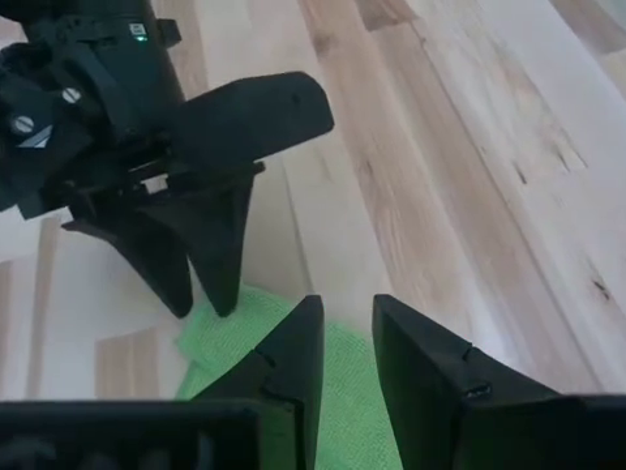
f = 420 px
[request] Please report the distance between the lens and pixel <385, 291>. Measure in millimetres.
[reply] Depth: 236mm.
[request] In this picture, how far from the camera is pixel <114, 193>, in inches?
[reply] Around 8.3in.
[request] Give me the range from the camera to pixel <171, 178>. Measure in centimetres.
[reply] It's roughly 17.9cm from the lens.
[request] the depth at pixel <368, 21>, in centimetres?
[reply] Roughly 33.4cm from the viewpoint.
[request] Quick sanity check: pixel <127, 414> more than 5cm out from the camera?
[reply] no
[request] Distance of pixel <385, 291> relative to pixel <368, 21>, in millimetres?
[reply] I'd say 223mm.
